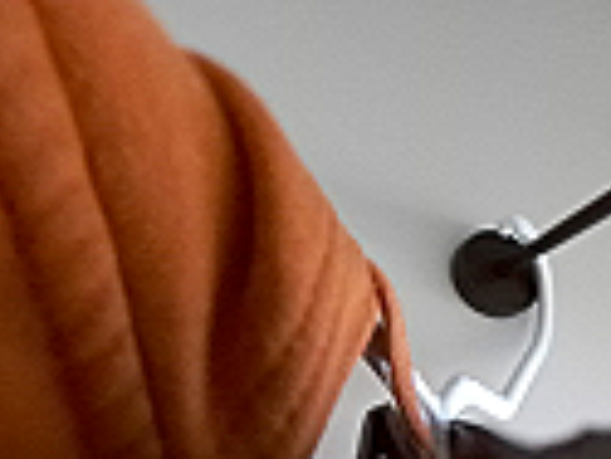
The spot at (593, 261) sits 19.9 cm from the camera.
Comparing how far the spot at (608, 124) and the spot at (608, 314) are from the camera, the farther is the spot at (608, 124).
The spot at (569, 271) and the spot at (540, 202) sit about 3.5 cm from each other.
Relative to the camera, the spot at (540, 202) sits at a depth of 20.6 cm.
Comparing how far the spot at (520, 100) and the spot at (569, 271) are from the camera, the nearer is the spot at (569, 271).
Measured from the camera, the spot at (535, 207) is 20.4 cm away.
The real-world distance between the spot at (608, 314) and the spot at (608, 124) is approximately 11.1 cm.
